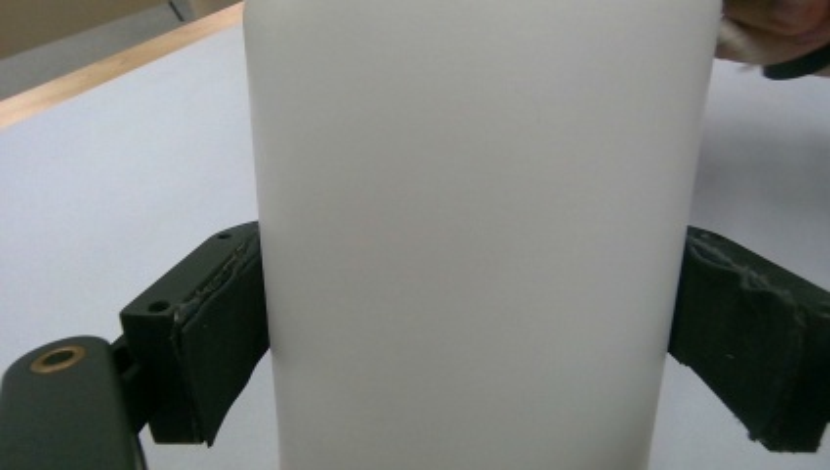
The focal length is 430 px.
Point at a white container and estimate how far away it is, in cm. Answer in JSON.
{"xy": [476, 128], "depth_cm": 5.4}
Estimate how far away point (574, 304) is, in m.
0.063
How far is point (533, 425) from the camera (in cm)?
6.7
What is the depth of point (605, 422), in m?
0.070
